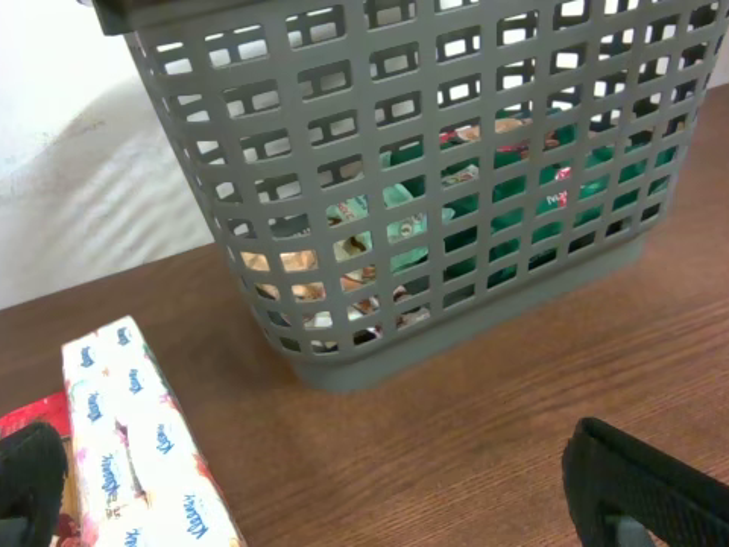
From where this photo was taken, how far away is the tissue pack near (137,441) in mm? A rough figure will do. 245 millimeters
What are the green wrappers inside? A grey plastic basket with holes
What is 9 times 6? Nine times six is 54.
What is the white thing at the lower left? A tissue pack with blue writing
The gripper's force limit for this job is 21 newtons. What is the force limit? The force limit is 21 newtons.
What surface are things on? A brown wooden surface
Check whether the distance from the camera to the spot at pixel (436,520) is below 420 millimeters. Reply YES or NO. YES
